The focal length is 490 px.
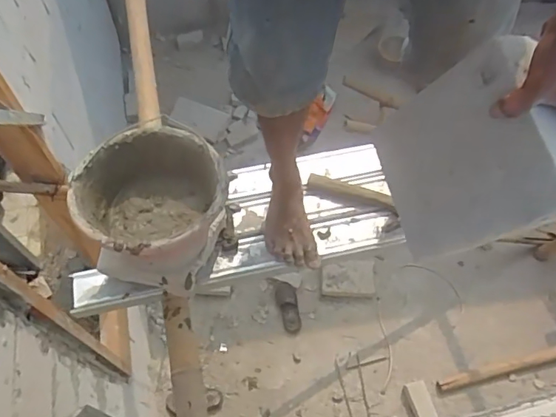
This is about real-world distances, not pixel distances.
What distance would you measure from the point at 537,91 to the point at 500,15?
19.8cm

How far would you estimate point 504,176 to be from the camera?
54.3 centimetres

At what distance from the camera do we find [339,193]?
1067 mm

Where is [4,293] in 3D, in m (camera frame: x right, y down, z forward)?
(-0.542, 0.170, 0.948)

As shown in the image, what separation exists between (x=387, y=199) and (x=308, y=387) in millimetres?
1827

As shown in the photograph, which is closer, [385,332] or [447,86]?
[447,86]

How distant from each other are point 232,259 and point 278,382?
5.977 feet

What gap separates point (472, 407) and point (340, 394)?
65.0cm

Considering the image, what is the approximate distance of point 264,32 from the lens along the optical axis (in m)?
0.600

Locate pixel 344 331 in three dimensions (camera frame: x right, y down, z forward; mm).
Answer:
(371, 694, 2776)

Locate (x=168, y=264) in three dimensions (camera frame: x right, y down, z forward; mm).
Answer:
(-189, 97, 839)

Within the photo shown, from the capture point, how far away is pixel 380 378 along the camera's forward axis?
2653mm

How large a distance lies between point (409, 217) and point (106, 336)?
5.602 feet

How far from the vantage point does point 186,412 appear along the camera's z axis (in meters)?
0.875

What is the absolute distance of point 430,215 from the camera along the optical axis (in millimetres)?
632

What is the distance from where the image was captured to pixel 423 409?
2510 mm

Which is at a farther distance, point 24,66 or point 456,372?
point 456,372

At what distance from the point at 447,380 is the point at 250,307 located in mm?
1133

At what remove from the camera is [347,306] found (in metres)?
2.845

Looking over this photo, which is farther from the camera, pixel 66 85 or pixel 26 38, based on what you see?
pixel 66 85

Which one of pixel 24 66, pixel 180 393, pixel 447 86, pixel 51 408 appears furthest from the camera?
pixel 24 66

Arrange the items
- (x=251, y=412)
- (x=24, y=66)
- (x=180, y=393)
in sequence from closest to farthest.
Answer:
1. (x=180, y=393)
2. (x=24, y=66)
3. (x=251, y=412)

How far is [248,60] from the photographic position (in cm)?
64.6
